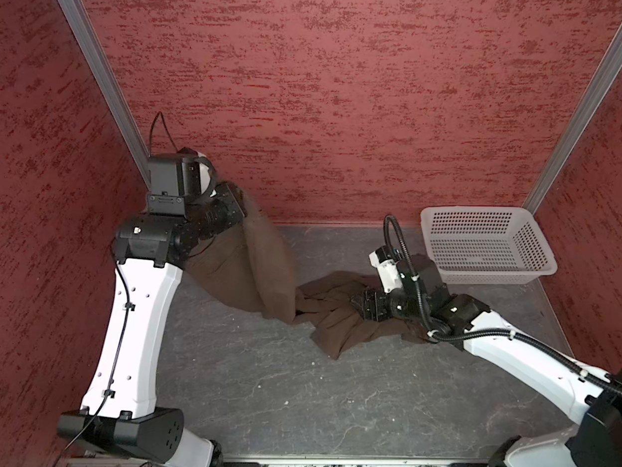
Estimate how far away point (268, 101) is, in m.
0.927
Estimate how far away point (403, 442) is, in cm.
81.0
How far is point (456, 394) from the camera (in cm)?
88.0
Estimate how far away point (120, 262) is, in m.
0.438
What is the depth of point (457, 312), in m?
0.585
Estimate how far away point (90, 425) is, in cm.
37.9
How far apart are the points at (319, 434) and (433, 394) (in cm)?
29.3
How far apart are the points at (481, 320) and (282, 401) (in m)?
0.522
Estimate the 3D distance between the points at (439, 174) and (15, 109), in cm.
100.1
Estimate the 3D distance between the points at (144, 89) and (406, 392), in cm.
100.0
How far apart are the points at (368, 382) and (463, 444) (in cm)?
24.9
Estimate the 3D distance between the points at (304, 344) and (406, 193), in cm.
57.4
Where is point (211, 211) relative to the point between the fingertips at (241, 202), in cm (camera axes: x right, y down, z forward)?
-1.3, 3.7, -14.3
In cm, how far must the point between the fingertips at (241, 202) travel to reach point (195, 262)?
20.1
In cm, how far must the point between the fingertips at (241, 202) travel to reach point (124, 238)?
28.7
